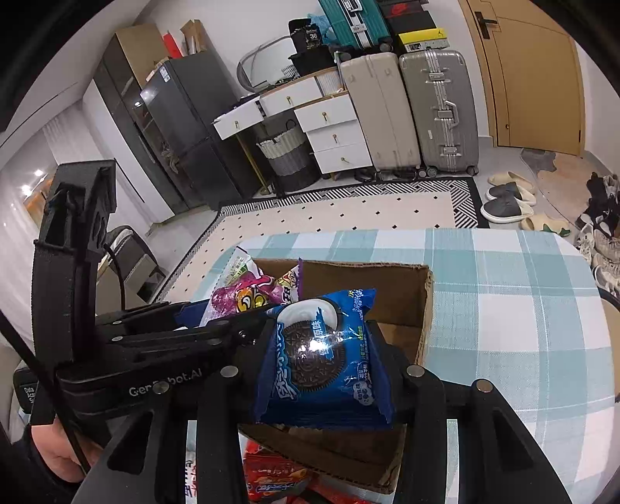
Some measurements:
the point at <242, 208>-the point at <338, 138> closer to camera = point at <338, 138>
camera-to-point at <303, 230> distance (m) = 1.5
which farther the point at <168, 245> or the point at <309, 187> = point at <168, 245>
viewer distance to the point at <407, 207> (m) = 1.3
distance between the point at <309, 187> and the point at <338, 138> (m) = 0.5
